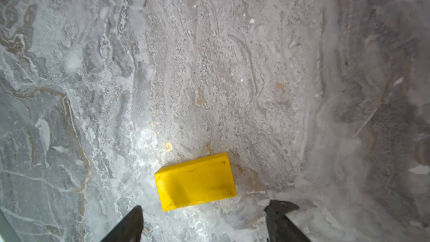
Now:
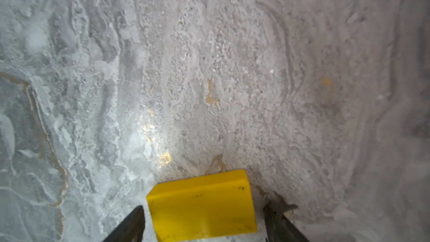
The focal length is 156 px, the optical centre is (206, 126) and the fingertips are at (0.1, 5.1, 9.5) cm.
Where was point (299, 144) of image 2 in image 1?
[264, 131]
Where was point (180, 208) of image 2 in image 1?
[179, 181]
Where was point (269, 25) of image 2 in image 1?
[238, 49]
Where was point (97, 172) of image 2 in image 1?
[114, 161]
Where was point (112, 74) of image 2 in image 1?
[128, 86]
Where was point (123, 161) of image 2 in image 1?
[135, 151]
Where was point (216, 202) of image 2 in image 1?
[205, 174]
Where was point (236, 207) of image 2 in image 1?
[220, 177]
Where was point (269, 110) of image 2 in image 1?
[242, 107]
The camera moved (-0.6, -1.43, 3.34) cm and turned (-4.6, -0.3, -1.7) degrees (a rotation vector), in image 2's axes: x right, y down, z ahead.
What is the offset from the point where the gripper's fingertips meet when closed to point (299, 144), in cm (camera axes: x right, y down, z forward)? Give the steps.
Match in image 1: (264, 131)
Lens distortion: small
Without the rotation = (264, 131) rotated by (4.6, 0.3, 1.7) degrees = (265, 120)
Parallax in x = 265 - 299 = -34 px
Pixels from centre = 265 - 206 = 59 px
Depth = (focal length * move right - pixels from centre * move ahead) / parallax = (156 * (-0.6) - 59 * 3.34) / (-34) = (-93.6 - 197.06) / (-34) = -290.66 / (-34) = 8.5 cm
Right of the camera = (x - centre x) * depth / focal length = (299 - 206) * 8.5 / 156 = 5.1 cm
Down from the camera = (y - centre y) * depth / focal length = (144 - 126) * 8.5 / 156 = 1.0 cm
Offset = (right, down, depth) - fingertips = (5.1, 1.0, 8.5) - (0.1, 5.1, 9.5) = (5.0, -4.1, -1.0) cm
Between the fingers? no
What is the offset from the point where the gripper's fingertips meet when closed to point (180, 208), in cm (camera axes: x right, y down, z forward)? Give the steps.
Match in image 1: (179, 181)
Lens distortion: small
Without the rotation = (179, 181) rotated by (4.6, 0.3, 1.7) degrees = (179, 166)
Parallax in y = 166 - 208 = -42 px
Pixels from centre = 166 - 126 = 40 px
Depth = (focal length * move down - pixels from centre * move ahead) / parallax = (156 * (-1.43) - 40 * 3.34) / (-42) = (-223.08 - 133.6) / (-42) = -356.68 / (-42) = 8.5 cm
Right of the camera ≈ -1.4 cm
Down from the camera ≈ 4.2 cm
Offset = (right, down, depth) - fingertips = (-1.4, 4.2, 8.5) - (0.1, 5.1, 9.5) = (-1.5, -0.9, -1.0) cm
Between the fingers? maybe
